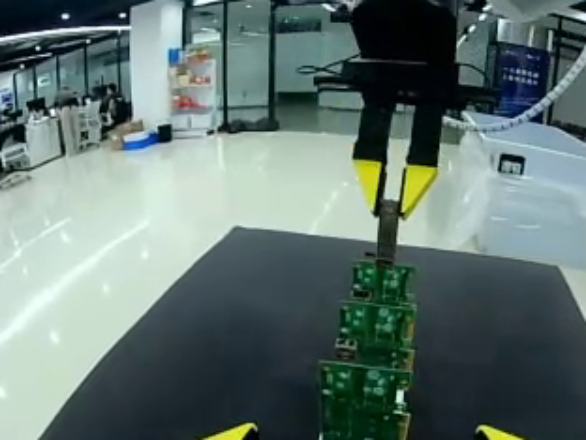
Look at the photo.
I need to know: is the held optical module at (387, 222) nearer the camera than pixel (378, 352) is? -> Yes.
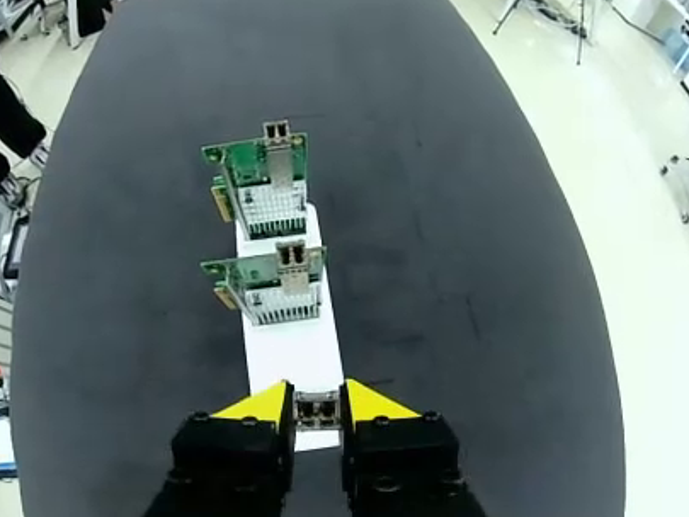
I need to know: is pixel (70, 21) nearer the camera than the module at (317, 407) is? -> No.
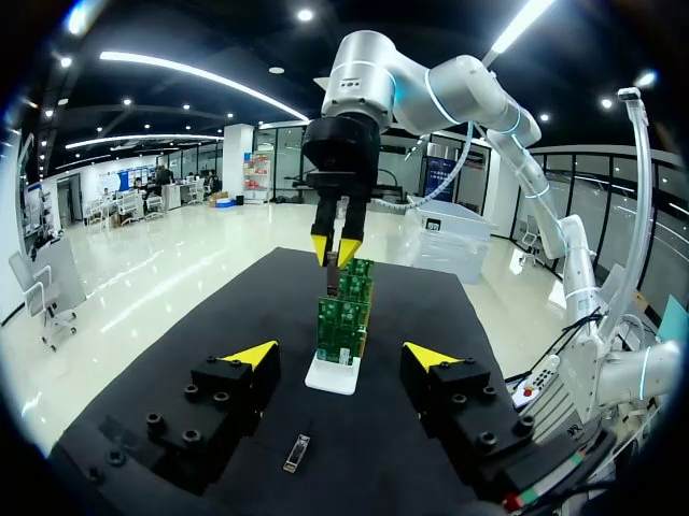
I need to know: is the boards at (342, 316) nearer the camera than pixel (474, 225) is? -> Yes.
